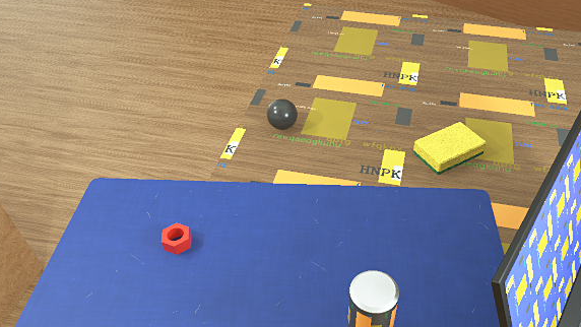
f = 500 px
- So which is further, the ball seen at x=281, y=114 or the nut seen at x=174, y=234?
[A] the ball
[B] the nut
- A
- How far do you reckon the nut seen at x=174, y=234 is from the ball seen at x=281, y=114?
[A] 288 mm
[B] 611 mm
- A
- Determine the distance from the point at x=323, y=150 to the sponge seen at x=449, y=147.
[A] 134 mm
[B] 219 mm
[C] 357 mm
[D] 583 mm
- B
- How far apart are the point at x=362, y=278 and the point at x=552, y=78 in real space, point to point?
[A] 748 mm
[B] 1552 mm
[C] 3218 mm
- A
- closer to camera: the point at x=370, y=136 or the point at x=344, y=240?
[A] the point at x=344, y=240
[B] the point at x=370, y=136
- A
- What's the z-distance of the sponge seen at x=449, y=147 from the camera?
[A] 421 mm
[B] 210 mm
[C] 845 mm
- C
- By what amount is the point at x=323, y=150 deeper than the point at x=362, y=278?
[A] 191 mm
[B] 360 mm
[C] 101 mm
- B
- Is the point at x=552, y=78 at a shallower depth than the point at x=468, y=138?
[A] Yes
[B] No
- B
